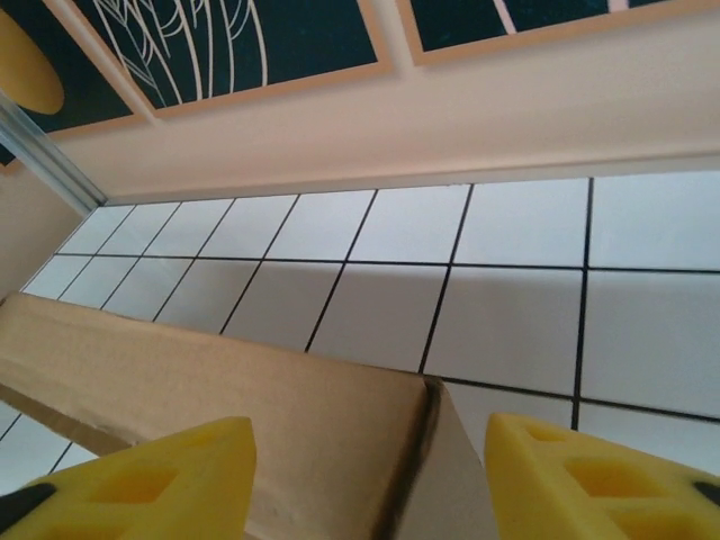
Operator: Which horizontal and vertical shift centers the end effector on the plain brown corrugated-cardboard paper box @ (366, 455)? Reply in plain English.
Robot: Adjust 0.0 centimetres left and 2.3 centimetres down.
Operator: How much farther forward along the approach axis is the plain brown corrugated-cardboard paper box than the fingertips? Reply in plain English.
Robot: 1.6 centimetres more.
